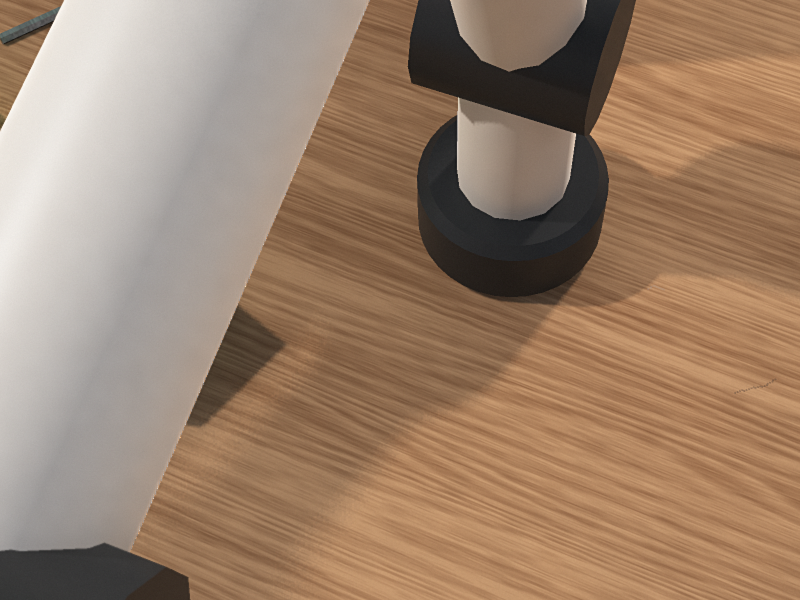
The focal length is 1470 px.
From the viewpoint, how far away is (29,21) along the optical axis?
2.040 ft

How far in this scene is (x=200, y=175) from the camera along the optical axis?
0.201m

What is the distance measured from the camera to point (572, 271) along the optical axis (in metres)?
0.551

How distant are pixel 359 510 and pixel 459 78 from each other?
159mm

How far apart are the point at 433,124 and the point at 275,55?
0.391 metres

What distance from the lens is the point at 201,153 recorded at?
7.92 inches

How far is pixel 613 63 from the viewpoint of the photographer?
47.6cm

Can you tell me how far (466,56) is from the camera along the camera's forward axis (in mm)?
452

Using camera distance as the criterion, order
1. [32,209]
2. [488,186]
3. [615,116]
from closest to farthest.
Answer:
[32,209] → [488,186] → [615,116]

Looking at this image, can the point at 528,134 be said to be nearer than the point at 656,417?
Yes

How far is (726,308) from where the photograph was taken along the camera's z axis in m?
0.553

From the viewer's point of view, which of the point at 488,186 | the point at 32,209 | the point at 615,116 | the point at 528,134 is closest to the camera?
the point at 32,209

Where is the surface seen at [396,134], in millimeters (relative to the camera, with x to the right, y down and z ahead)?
(-1, -67, 595)

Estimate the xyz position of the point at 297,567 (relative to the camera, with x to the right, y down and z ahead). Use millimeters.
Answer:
(-36, 93, 508)

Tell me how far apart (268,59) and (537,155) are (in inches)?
11.75

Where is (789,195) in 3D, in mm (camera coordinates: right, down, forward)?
(153, -41, 576)

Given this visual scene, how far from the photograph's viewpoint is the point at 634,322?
1.807 feet

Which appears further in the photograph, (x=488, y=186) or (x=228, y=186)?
(x=488, y=186)

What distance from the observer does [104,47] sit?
20.2cm

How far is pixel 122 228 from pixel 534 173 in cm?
32.4

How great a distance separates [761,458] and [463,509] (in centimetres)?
10.8

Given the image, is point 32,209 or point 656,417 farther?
point 656,417

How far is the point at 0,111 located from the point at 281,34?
42.5cm
